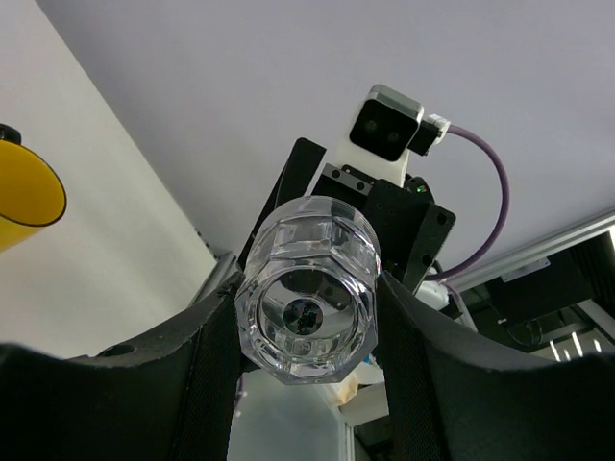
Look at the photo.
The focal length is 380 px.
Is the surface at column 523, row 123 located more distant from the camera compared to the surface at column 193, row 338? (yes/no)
Yes
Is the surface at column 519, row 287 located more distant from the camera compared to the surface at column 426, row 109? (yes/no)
Yes
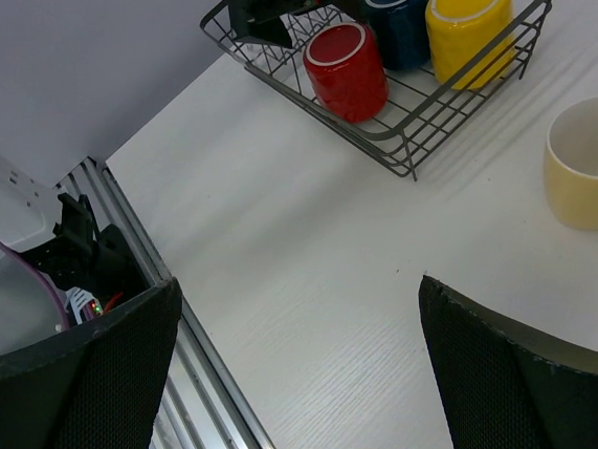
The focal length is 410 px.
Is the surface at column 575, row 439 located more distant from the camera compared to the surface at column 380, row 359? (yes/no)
No
